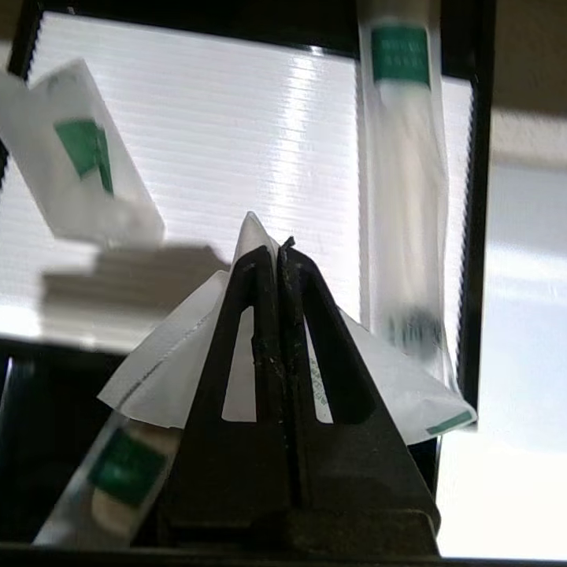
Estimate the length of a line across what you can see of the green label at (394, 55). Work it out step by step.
Actual size ≈ 2.4 cm
Opposite edges: (372, 55), (428, 55)
Apparent size = 428 − 372 = 56 px
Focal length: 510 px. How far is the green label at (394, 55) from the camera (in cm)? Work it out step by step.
Distance = focal length × actual size / apparent size = 510 × 2.4 / 56 = 21.9 cm
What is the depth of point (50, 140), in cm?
17.9
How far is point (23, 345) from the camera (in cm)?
19.9
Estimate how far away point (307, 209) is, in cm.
21.6
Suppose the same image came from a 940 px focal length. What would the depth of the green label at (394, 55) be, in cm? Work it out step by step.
Distance = focal length × actual size / apparent size = 940 × 2.4 / 56 = 40.3 cm
